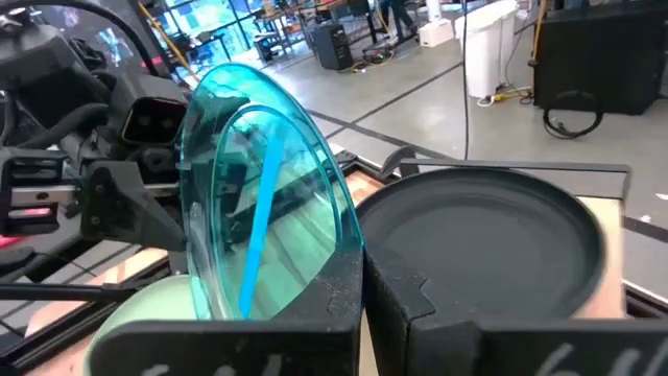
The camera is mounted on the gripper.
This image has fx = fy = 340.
Of the spot at pixel column 327, row 123 and the spot at pixel column 162, row 226, which has the smaller depth? spot at pixel column 162, row 226
In this picture, how far from the camera is the spot at pixel column 305, row 20 (cm)? Leave out the unit. 510.9
how far apart the spot at pixel column 268, row 38 and the spot at pixel column 396, row 326
(Unit: cm) Leave out the unit. 568.8
Range to the spot at pixel column 396, row 326 (cm)? Leave out the unit. 7.0
Say the depth of the spot at pixel column 29, row 357. (Unit: cm) Leave out the unit. 56.3
What's farther from the viewpoint: the spot at pixel column 119, row 275 or the spot at pixel column 268, row 38? spot at pixel column 268, row 38
